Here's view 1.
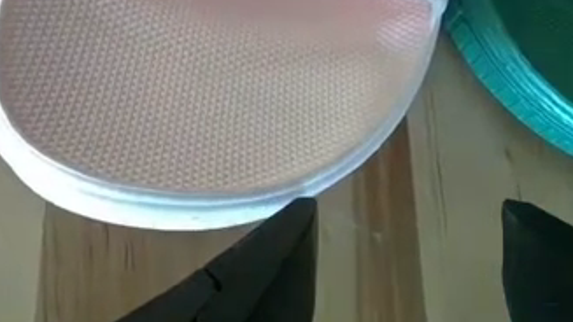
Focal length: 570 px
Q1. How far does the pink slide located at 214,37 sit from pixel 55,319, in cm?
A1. 7.0

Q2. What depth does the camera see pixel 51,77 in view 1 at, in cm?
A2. 11.6

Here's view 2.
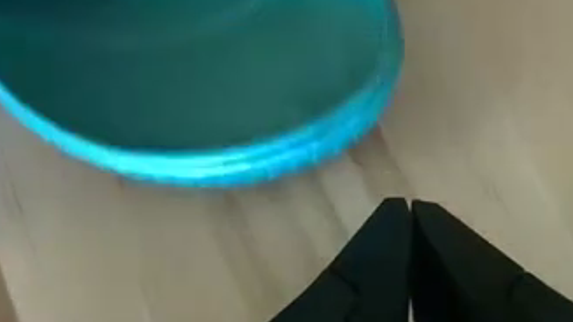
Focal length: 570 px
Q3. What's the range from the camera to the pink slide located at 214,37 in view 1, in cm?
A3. 12.6

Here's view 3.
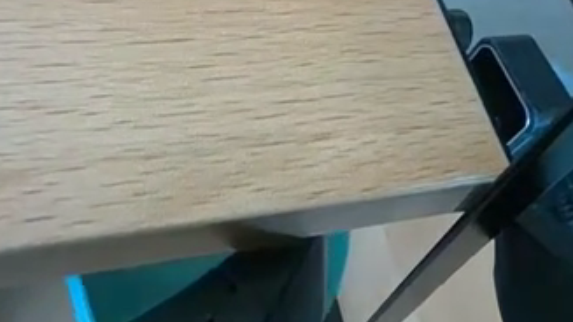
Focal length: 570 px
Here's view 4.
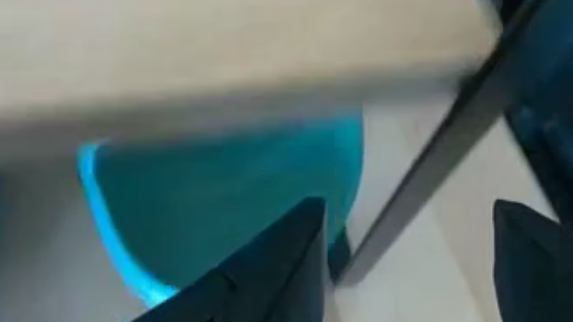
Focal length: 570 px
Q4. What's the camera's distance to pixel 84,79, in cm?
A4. 7.9

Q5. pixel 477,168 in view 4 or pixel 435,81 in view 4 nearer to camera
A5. pixel 435,81 in view 4

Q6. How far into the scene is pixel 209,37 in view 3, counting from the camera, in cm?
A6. 8.7

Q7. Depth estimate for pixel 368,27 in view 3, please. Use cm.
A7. 9.3

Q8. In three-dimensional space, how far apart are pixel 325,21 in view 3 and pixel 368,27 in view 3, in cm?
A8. 0.7

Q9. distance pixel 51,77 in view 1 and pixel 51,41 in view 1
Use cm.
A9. 0.8

